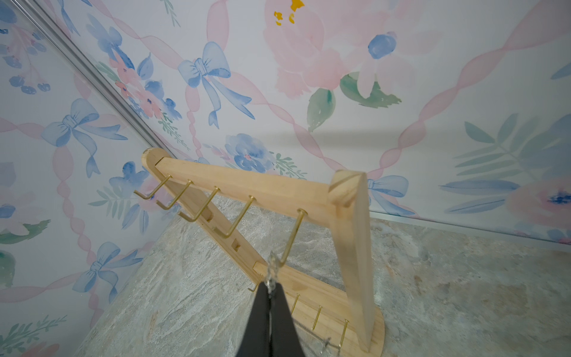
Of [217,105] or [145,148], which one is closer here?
[217,105]

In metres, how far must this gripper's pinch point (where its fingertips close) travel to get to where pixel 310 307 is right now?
0.35

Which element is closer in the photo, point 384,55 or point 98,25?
point 384,55

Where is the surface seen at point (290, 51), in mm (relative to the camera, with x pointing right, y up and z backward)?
(26, 181, -304)

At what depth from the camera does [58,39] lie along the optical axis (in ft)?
1.65

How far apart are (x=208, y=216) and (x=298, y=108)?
237 millimetres

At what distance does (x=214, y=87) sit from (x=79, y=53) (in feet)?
1.41

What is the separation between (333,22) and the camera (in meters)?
0.26

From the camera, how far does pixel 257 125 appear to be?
453 mm

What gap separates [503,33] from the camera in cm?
20.2

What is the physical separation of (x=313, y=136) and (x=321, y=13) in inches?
7.50

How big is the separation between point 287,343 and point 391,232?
17.50 inches

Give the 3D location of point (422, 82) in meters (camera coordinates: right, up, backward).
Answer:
(0.195, 0.117, -0.260)

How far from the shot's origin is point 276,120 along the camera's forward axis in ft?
1.36

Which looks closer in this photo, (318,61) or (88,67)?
(318,61)

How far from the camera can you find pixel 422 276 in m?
0.36

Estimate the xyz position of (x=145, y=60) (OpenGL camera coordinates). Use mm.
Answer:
(-290, 251, -457)

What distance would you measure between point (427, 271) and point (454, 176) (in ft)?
0.54

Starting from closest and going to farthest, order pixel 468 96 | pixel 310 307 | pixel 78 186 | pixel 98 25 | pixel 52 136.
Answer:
pixel 468 96 < pixel 310 307 < pixel 98 25 < pixel 52 136 < pixel 78 186

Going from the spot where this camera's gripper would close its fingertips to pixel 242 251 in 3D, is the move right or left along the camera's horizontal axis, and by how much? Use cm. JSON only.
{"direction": "left", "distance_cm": 5.5}

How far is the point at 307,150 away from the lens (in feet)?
1.44

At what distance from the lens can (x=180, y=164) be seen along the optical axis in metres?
0.20

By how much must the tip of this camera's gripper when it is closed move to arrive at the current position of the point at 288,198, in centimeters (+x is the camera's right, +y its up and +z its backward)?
(0.8, 4.0, -2.5)

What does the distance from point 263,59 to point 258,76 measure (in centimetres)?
3.2

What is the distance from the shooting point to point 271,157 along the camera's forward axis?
1.679 ft

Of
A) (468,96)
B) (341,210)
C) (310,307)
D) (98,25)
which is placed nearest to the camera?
(341,210)

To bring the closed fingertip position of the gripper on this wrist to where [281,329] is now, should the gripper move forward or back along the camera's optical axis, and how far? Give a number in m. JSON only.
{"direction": "back", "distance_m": 0.030}
